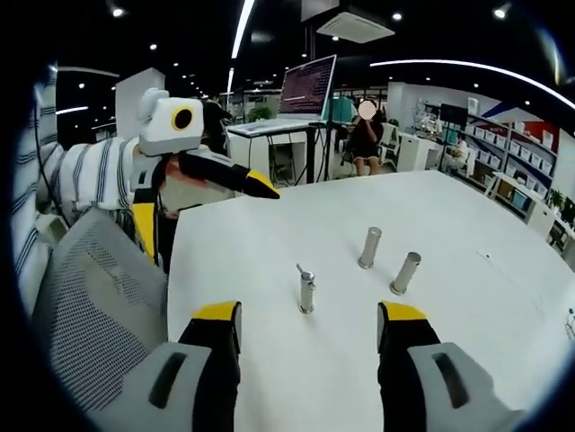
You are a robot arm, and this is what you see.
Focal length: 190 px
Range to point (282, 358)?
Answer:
The depth of point (282, 358) is 16 cm.
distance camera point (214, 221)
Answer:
In this image, the depth of point (214, 221) is roughly 38 cm.
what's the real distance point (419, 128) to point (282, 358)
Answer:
Going straight from point (419, 128) to point (282, 358) covers 562 cm.
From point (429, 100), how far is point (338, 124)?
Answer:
The distance from point (429, 100) to point (338, 124) is 457 cm.
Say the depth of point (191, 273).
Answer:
From where the picture was taken, point (191, 273) is about 26 cm away.
